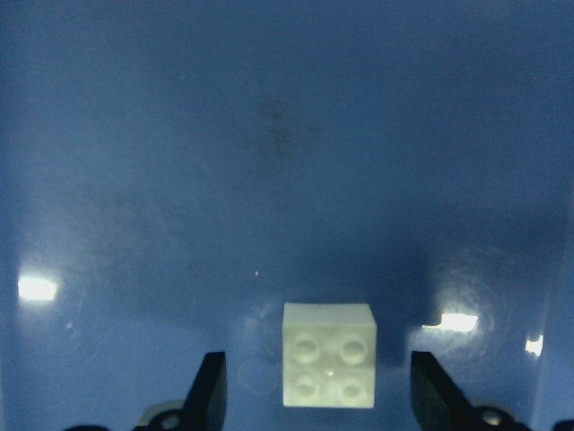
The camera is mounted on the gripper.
finger alignment to the block - 2mm to the right, then 16mm up.
